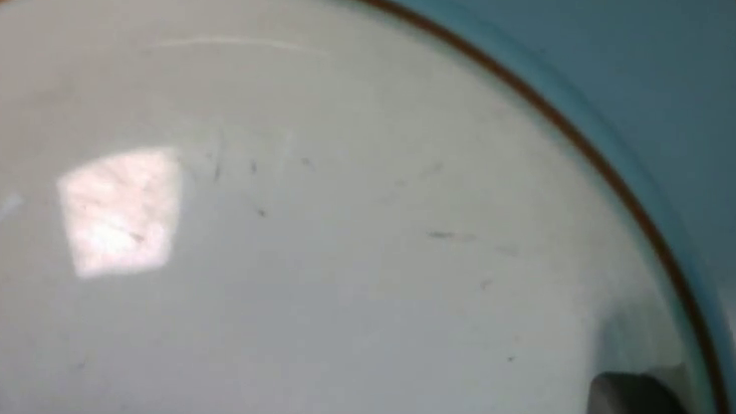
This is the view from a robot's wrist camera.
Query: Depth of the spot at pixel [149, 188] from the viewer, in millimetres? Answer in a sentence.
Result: The range from the camera to the spot at pixel [149, 188] is 132 millimetres.
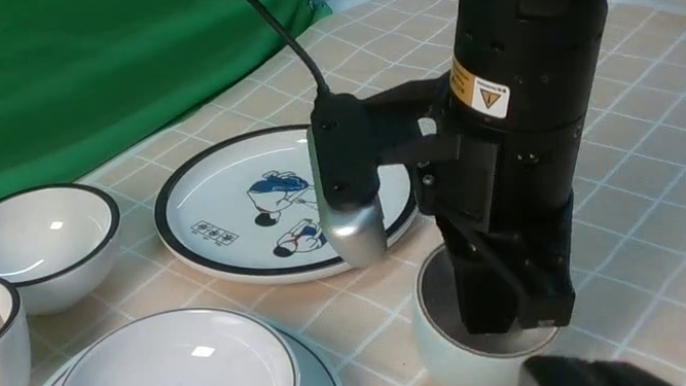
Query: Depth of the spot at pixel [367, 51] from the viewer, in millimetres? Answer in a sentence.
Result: The range from the camera to the spot at pixel [367, 51] is 891 millimetres.
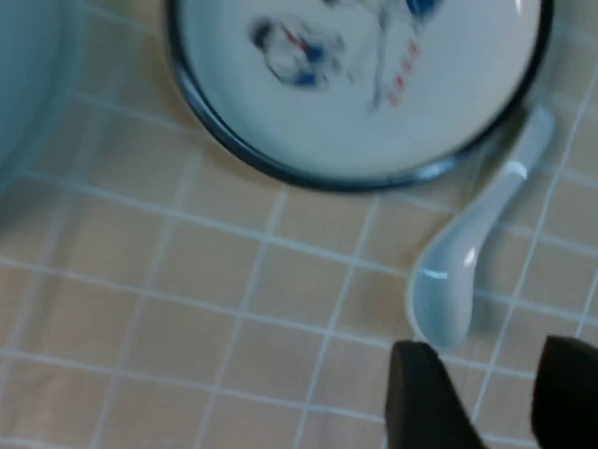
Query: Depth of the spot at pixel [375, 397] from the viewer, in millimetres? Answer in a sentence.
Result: The range from the camera to the spot at pixel [375, 397] is 297 millimetres.
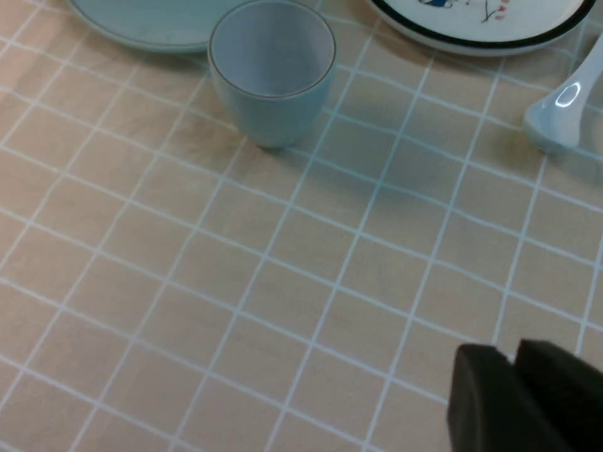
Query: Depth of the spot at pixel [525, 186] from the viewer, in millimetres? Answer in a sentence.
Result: The range from the camera to the spot at pixel [525, 186] is 382 millimetres.
